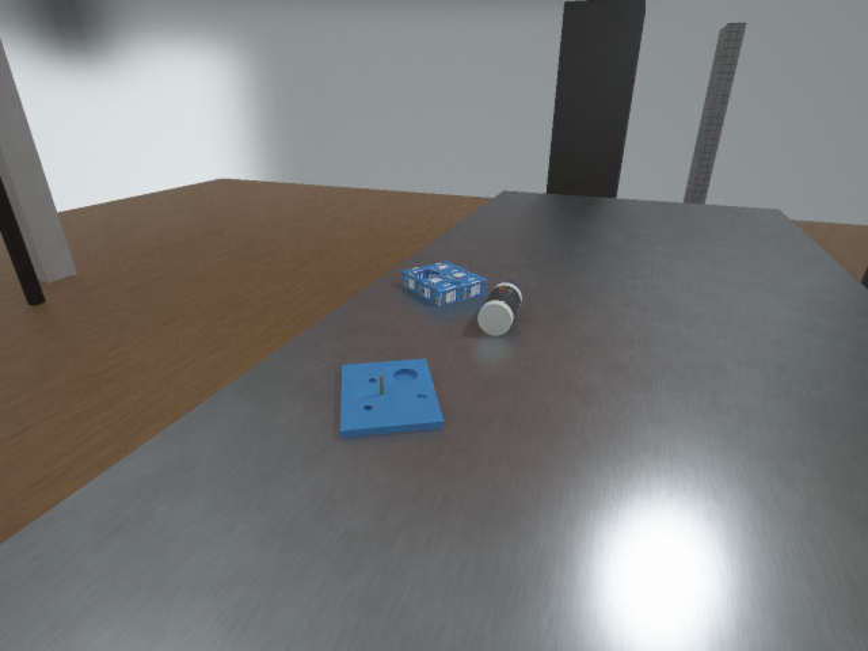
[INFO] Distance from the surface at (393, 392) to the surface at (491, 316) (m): 0.22
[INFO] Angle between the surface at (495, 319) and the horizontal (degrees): 90
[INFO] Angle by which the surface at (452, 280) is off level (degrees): 2
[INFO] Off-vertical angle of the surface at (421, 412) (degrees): 90
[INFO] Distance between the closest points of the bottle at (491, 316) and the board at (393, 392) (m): 0.12
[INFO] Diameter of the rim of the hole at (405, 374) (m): 0.03
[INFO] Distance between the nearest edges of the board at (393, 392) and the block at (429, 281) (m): 0.20
